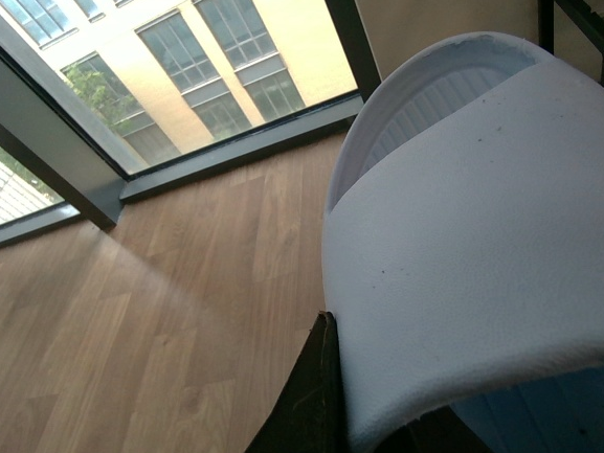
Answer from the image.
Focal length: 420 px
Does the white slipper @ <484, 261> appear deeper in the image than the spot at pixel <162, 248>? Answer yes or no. No
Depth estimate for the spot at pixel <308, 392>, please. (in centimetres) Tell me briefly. The camera is separated from the spot at pixel <308, 392> by 6.7 cm.
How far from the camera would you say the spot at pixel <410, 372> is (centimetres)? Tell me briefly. The camera is separated from the spot at pixel <410, 372> by 6.3 cm.
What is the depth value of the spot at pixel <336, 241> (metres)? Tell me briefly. In camera coordinates, the spot at pixel <336, 241> has a depth of 0.098 m.
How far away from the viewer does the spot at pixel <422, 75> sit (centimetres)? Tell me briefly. From the lens, the spot at pixel <422, 75> is about 12.0 cm away.
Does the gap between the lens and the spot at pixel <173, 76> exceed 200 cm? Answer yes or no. No
